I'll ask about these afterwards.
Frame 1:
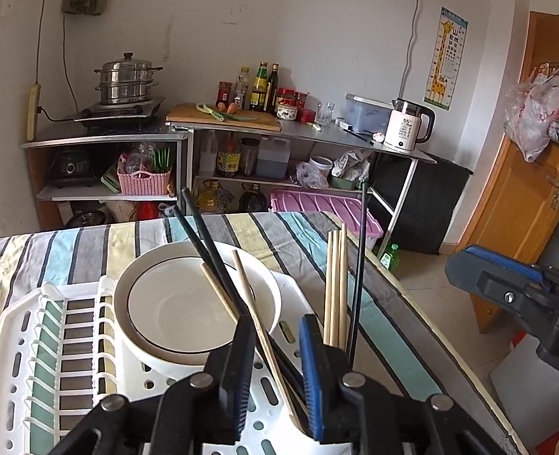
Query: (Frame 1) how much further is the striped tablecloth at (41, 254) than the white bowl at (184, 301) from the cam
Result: about 0.070 m
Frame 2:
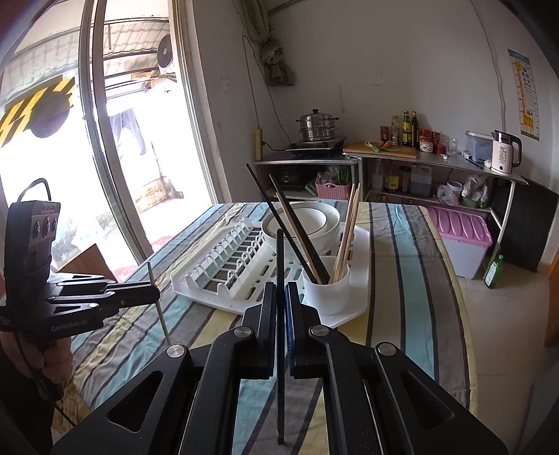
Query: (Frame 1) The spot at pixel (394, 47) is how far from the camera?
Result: about 1.348 m
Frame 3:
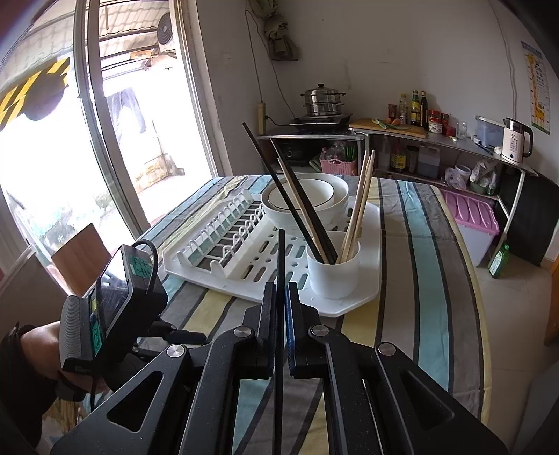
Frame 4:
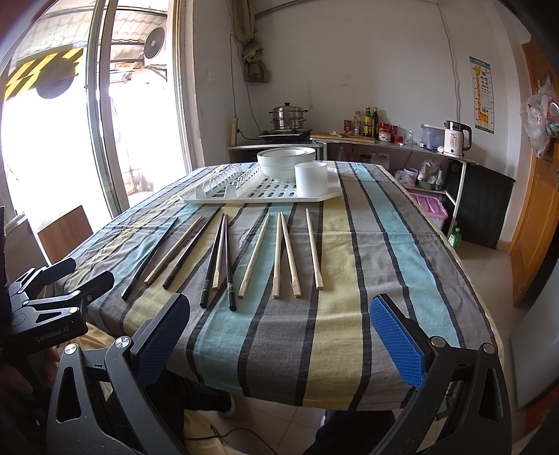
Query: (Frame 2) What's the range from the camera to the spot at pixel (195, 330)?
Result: about 0.315 m
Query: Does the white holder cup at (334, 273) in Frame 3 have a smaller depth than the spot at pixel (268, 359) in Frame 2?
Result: no
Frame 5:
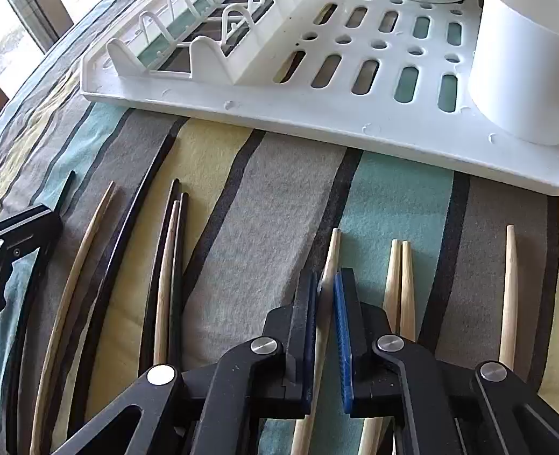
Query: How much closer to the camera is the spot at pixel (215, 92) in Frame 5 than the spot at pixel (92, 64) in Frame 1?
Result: 0.922 m
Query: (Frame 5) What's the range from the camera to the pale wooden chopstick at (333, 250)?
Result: about 0.131 m
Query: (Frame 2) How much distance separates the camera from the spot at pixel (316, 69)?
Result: about 1.288 m
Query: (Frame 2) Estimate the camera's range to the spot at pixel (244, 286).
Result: about 0.385 m
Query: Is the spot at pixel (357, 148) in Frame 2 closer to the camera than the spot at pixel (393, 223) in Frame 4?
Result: no
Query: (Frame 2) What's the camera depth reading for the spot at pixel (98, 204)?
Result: about 0.818 m
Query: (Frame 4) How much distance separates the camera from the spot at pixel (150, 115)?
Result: about 2.262 m
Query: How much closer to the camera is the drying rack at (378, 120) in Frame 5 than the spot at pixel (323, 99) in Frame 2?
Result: 1.269 m
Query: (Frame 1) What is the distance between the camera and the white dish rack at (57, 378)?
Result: about 0.198 m
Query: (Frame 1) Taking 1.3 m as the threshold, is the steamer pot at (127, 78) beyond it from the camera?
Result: no
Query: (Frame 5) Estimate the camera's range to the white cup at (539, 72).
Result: about 0.087 m
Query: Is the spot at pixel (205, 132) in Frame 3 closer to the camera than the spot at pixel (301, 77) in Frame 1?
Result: yes
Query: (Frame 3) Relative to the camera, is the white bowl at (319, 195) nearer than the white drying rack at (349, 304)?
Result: no
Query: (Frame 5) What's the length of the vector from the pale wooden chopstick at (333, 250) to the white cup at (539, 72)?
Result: about 0.112 m
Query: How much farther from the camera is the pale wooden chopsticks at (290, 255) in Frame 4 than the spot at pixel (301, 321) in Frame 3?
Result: 0.192 m
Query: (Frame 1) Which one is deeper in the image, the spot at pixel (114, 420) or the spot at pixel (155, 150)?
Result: the spot at pixel (155, 150)
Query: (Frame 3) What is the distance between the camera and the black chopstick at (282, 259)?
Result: about 0.141 m
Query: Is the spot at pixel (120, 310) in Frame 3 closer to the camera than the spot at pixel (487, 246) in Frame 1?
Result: yes
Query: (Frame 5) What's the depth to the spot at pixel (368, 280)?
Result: about 0.126 m
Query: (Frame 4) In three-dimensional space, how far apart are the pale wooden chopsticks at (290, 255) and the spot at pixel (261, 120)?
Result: about 1.894 m
